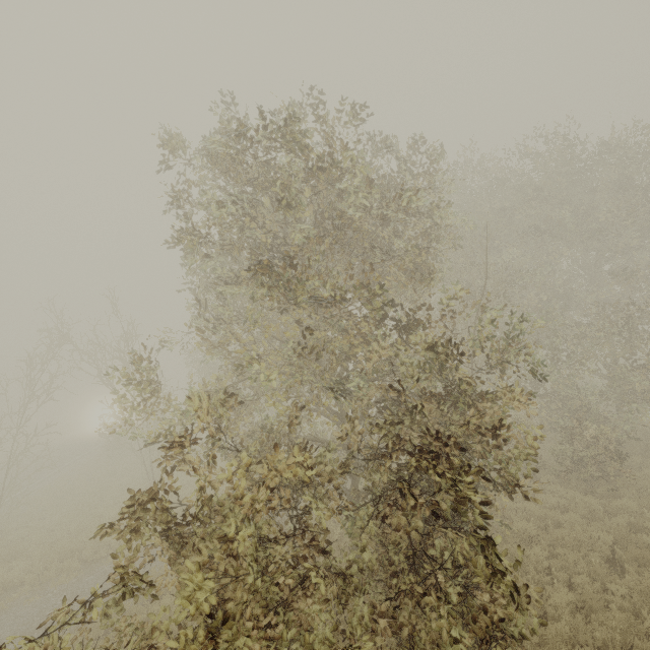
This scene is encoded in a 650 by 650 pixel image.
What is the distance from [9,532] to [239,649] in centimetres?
1930

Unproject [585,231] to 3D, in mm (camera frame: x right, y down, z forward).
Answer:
(11034, -3979, 13766)

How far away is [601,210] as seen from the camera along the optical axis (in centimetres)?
1412

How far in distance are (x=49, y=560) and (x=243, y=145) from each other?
53.5 ft

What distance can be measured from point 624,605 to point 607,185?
15478mm

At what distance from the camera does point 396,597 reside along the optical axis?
5.13 m

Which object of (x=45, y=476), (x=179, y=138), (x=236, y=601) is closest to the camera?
(x=236, y=601)

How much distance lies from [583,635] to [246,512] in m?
7.75

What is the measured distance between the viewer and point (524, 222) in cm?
1544

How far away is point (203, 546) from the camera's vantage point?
3.09 m

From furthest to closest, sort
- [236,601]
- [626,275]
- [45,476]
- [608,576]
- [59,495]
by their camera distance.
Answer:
[45,476] → [59,495] → [626,275] → [608,576] → [236,601]

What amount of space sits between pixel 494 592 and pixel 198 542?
13.9ft

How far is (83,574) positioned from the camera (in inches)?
462

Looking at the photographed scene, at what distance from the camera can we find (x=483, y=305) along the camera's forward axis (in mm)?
6562

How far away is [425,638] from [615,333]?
15.4 m

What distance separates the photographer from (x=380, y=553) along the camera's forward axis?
617 cm

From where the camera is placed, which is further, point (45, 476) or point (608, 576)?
point (45, 476)

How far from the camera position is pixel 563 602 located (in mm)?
7328

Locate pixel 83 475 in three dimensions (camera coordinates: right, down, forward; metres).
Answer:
(-16.91, 10.57, 22.78)

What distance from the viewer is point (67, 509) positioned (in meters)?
17.1

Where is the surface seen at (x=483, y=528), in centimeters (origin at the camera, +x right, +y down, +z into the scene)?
(183, 235, 375)

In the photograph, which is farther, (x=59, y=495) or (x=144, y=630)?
(x=59, y=495)

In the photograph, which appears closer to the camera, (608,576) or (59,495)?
(608,576)
